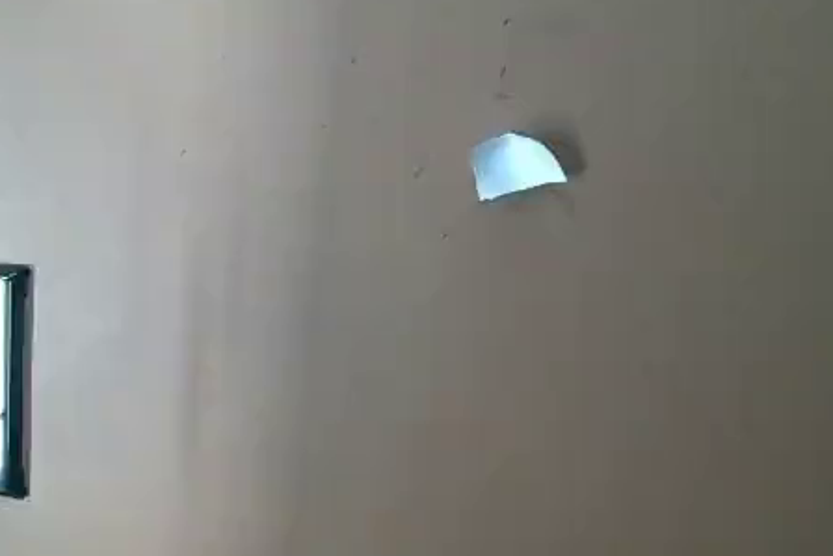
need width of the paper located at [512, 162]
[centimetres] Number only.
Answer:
6
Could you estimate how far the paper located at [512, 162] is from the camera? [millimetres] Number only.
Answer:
567
